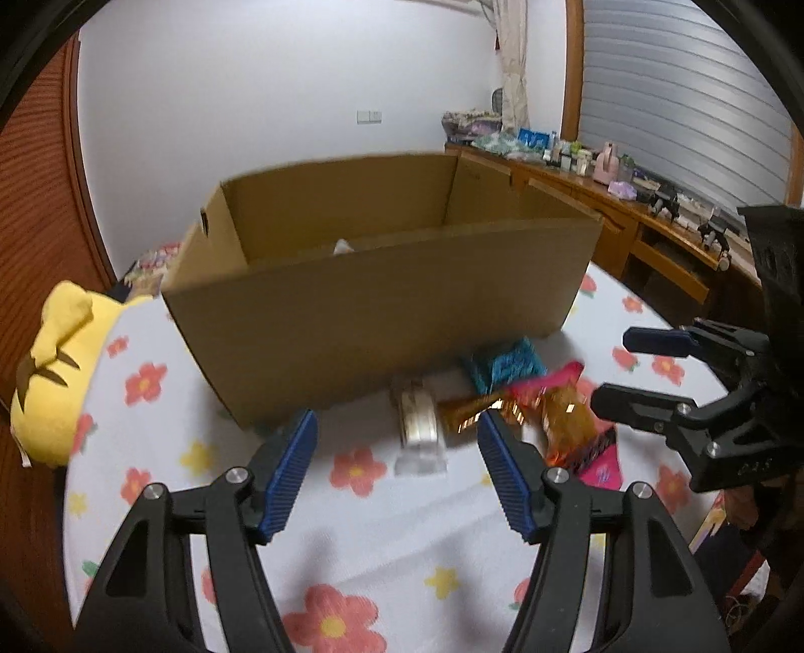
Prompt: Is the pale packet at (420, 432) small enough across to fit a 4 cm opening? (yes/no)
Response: Yes.

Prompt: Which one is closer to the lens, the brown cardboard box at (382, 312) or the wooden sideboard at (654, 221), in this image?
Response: brown cardboard box

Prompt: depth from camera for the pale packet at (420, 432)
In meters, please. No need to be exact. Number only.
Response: 0.19

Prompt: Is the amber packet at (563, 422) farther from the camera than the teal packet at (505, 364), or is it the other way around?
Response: teal packet

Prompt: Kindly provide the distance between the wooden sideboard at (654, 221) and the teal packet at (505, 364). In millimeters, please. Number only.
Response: 1208

